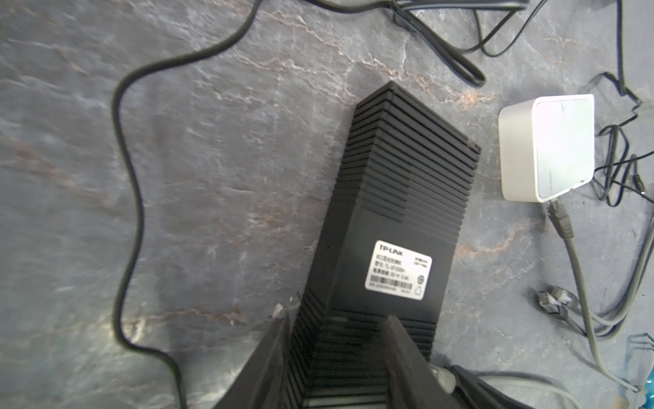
### Does reaching the small white box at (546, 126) mean moving the hand left or right? Tell me briefly.
Hmm, right.

### How far forward, along the gripper's axis, is the small white box from the tips of the jaws, in millimeters? Roughly is fine. Tell me briefly.
About 105mm along the axis.

